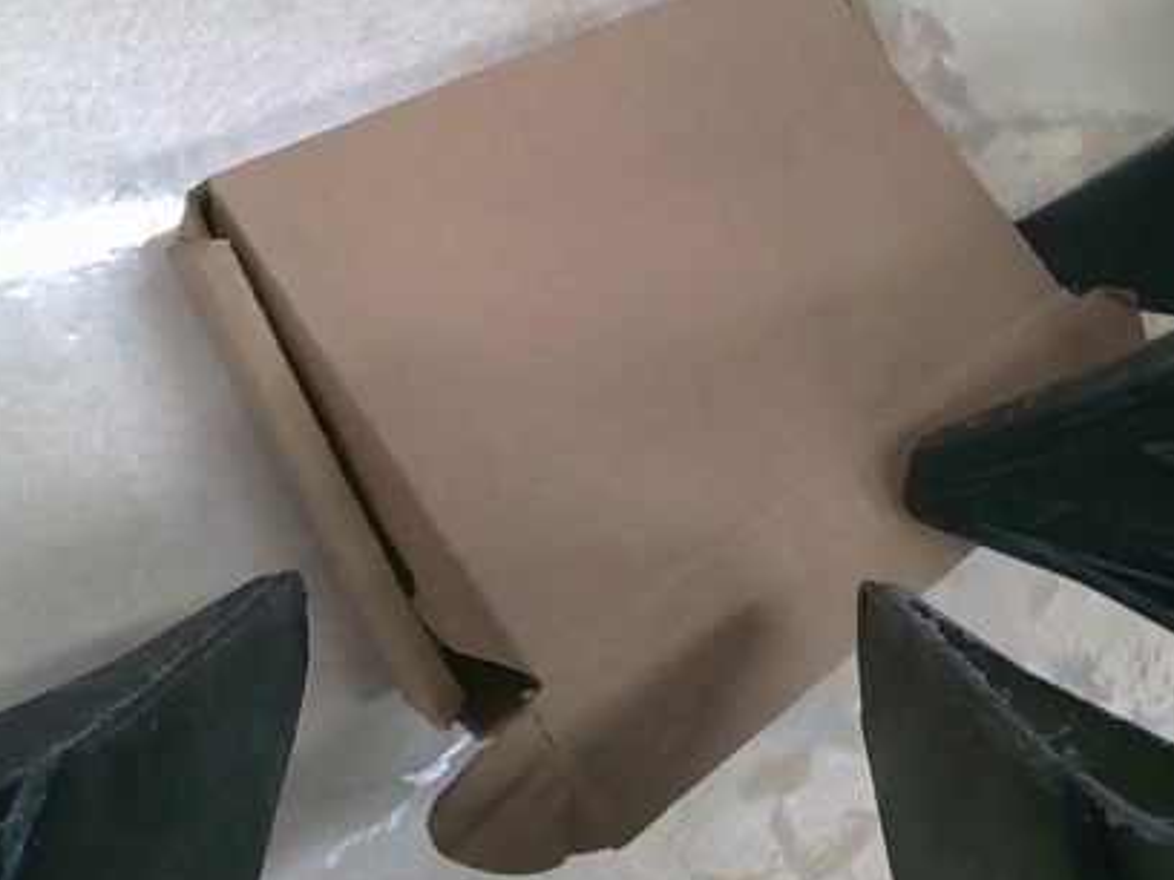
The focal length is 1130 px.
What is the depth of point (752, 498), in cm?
16.4
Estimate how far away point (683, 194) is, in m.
0.18
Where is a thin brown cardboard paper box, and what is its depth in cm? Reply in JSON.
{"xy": [594, 335], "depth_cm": 16.4}
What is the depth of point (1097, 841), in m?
0.07
